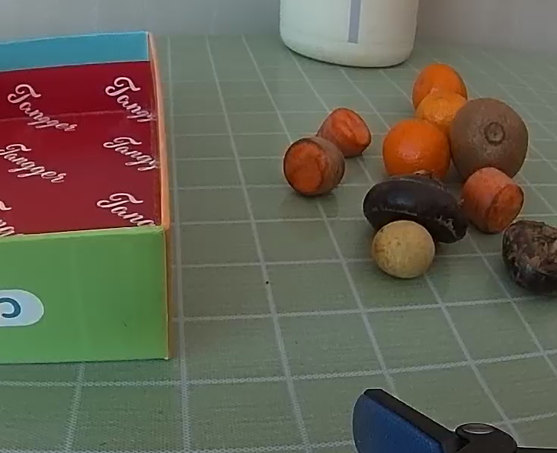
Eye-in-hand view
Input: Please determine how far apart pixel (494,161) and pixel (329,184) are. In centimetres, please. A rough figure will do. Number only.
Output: 9
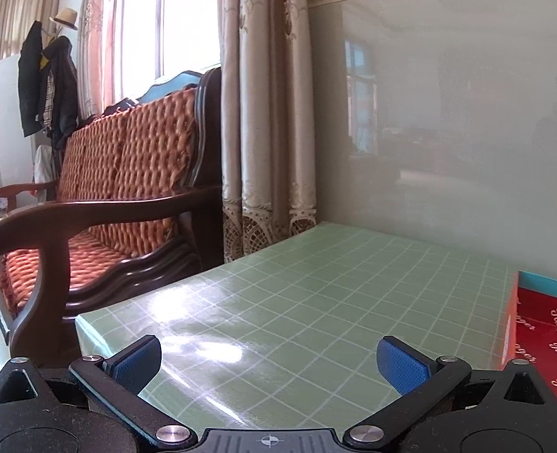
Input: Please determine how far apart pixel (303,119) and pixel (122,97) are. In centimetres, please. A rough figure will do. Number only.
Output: 141
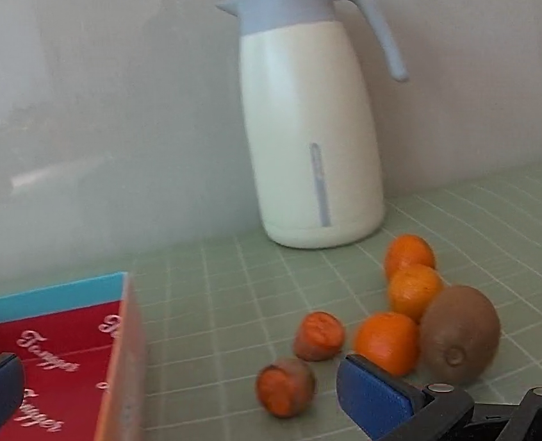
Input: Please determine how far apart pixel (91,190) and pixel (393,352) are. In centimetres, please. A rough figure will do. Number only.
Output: 41
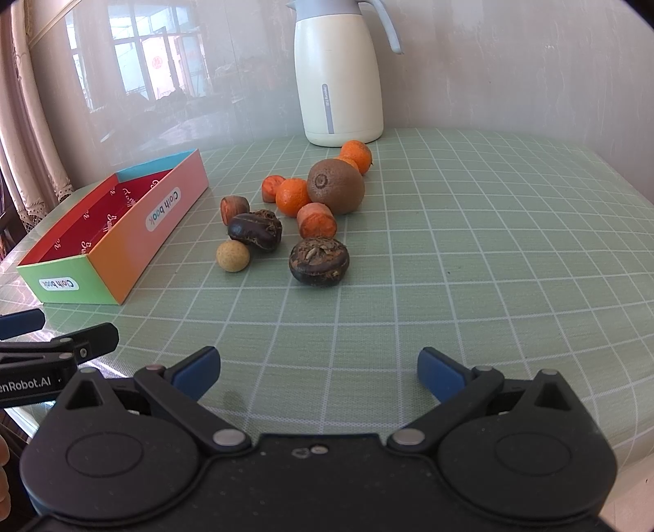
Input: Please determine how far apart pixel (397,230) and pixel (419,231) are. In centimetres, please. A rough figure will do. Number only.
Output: 2
